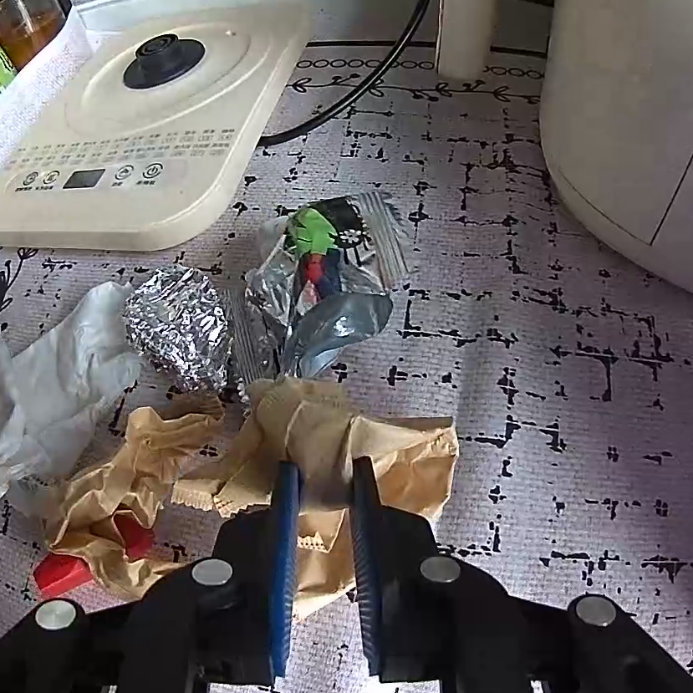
Operator: For a 0.09 m opening, is the silver foil wrapper at (176, 320) narrow enough?
Robot: yep
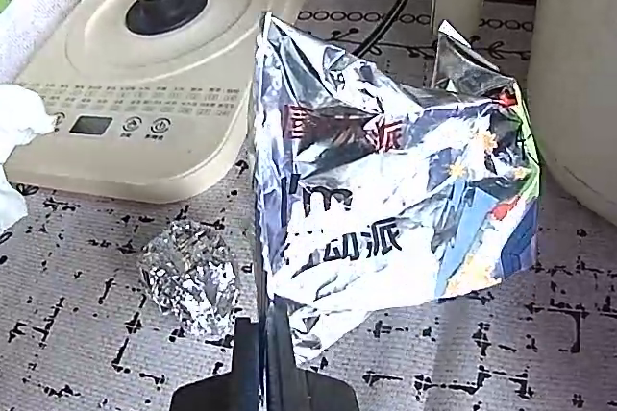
Operator: For a 0.05 m opening, is the silver wrapper at (186, 263) narrow enough?
Robot: yep
